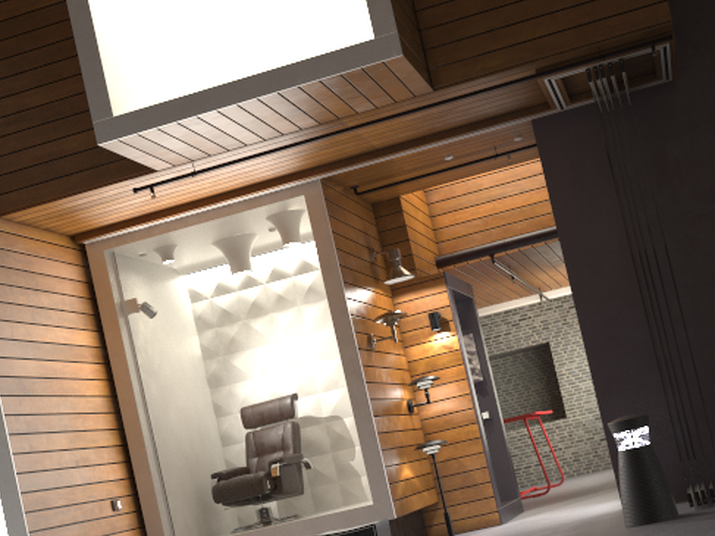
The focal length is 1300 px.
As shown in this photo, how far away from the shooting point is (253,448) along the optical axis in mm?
11415

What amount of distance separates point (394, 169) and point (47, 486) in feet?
12.3

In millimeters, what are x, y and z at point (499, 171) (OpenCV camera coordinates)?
(1420, -958, 13029)

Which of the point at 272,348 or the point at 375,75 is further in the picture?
the point at 272,348

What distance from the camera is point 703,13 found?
31.9 feet

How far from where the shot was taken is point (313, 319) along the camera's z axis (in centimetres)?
1183

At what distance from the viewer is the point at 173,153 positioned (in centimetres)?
883

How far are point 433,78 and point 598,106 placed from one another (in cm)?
114

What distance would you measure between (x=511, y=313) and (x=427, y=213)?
21.6 feet

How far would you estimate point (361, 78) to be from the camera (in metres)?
8.11

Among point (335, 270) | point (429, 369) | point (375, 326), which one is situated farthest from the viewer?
point (429, 369)

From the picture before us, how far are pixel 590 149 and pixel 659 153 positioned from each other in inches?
20.2

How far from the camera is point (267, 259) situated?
12.0 meters

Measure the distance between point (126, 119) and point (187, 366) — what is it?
12.7 feet

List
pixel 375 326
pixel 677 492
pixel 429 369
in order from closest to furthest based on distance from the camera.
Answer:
pixel 677 492, pixel 375 326, pixel 429 369

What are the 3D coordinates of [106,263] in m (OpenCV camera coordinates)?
(-2.01, -0.03, 10.58)

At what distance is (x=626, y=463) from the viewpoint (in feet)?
26.7

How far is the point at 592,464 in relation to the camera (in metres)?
18.8

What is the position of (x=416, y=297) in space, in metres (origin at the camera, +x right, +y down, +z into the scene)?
(0.53, 0.27, 11.68)

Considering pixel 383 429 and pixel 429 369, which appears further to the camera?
pixel 429 369

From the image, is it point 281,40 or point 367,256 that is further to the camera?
point 367,256

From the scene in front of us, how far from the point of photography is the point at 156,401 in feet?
35.4

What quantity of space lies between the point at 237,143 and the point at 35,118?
1567mm
